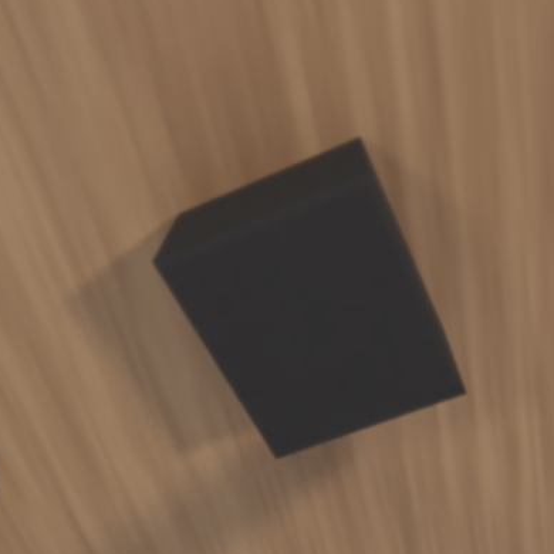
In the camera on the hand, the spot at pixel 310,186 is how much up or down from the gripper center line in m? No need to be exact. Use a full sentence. The gripper's vertical error to the spot at pixel 310,186, expressed in its own frame, is 0.03 m up.
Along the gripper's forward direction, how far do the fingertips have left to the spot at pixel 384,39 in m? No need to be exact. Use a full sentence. In the gripper's forward direction, the gap from the tips to the spot at pixel 384,39 measures 0.04 m.
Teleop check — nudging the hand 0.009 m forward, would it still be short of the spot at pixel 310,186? yes
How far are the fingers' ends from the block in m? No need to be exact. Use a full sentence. The gap from the gripper tips to the block is around 0.02 m.
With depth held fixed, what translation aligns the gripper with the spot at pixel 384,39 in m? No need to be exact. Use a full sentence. You point straight at the spot at pixel 384,39 after moving 0.01 m to the right and 0.06 m up.
